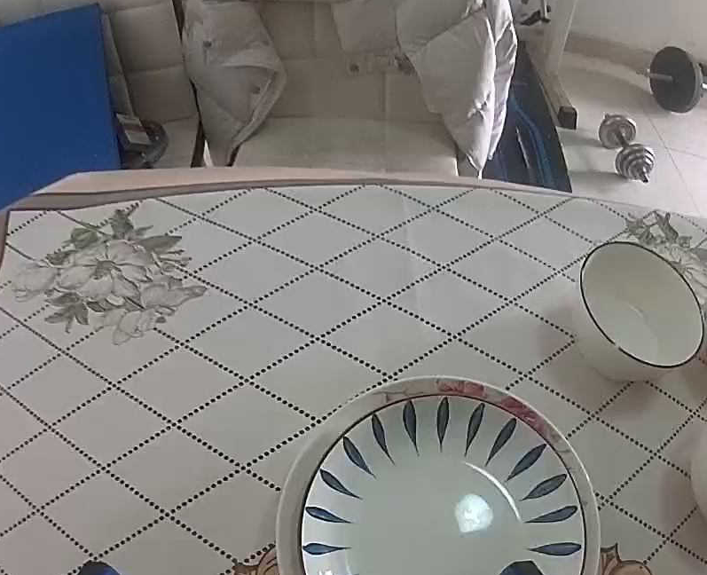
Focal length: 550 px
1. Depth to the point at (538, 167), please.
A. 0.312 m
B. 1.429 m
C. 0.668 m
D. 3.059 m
B.
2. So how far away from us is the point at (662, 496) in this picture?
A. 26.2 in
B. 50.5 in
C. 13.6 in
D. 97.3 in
C.
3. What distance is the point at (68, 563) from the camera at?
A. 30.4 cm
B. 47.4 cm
A.
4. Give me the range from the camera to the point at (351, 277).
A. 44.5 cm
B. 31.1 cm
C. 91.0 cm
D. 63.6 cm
A.
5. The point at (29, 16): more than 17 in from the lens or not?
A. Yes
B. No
A.
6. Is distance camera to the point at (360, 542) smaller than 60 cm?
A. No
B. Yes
B.
